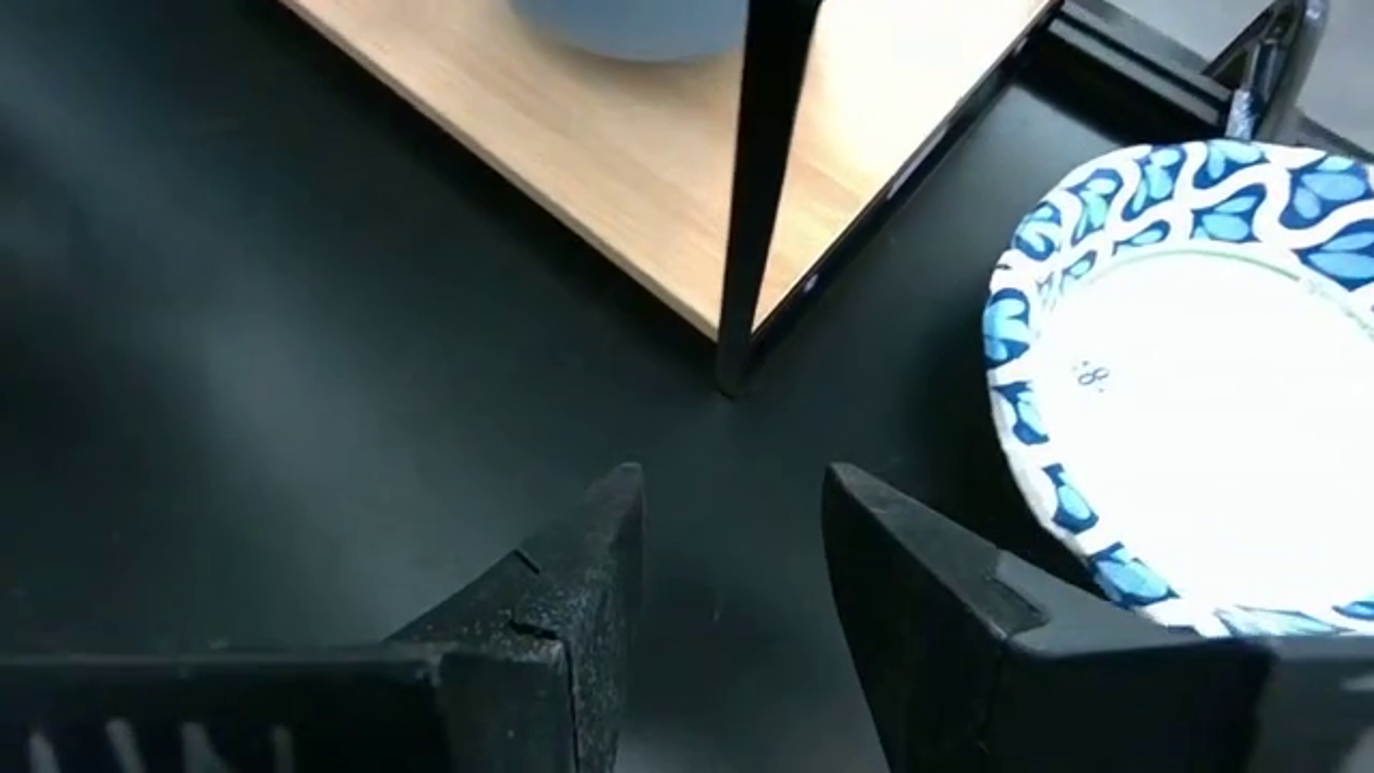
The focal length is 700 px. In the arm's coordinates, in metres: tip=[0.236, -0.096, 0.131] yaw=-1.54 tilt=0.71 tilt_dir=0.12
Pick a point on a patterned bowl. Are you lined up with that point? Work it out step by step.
Patterned bowl: at (1181, 318)
Going straight down, the gripper lands at: (747, 582)
Error right in the image ≈ 0.161 m
Error up in the image ≈ 0.093 m
Image right, in the arm's axes = (cos(yaw), sin(yaw)) = (cos(-1.54), sin(-1.54)) = (0.031, -1.000)
Image up, in the arm's axes = (-sin(yaw), cos(yaw)) = (1.000, 0.031)
Move = error right × image right + error up × image up = 0.161 × (0.031, -1.000) + 0.093 × (1.000, 0.031) = (0.098, -0.158) m
Target = tip + move = (0.236, -0.096) + (0.098, -0.158) = (0.334, -0.254) m
Length of the move = √(0.098² + (-0.158)²) = 0.186 m
Lined up (within 0.02 m)? 0.186 ≥ 0.02, so no
